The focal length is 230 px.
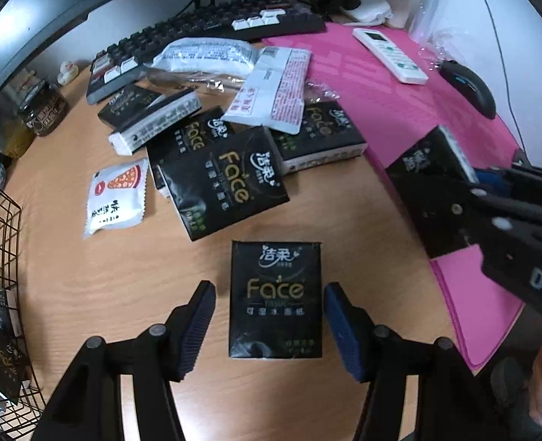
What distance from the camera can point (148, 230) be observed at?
142mm

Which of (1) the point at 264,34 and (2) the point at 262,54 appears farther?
(1) the point at 264,34

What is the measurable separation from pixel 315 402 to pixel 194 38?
32.0 centimetres

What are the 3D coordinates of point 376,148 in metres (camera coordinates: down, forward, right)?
(-0.058, 0.164, 0.084)

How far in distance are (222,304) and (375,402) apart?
0.103 metres

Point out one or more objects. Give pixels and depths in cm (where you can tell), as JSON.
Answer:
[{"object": "wooden worktop", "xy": [121, 270], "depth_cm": 13.3}, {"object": "small jar", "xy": [43, 111]}, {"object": "white snack sachet", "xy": [115, 199], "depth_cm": 14.2}, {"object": "black tissue pack", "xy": [276, 301], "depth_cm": 10.8}]

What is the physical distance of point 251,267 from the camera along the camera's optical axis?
0.375 ft

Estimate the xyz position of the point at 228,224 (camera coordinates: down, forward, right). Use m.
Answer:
(0.002, 0.127, -0.024)

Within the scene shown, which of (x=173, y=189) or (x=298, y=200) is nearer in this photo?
(x=173, y=189)

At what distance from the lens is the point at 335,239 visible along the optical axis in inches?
5.56

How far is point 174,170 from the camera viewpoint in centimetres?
11.4

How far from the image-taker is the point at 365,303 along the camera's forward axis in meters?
0.128

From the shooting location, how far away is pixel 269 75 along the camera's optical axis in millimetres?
161

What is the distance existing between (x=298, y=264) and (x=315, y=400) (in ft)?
0.293

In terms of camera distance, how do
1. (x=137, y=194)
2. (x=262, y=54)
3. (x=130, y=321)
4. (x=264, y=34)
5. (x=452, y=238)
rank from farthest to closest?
(x=264, y=34) > (x=262, y=54) > (x=137, y=194) > (x=130, y=321) > (x=452, y=238)

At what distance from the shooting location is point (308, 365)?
0.379ft

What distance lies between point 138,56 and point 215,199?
230mm

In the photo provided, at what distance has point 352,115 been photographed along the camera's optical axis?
174 mm
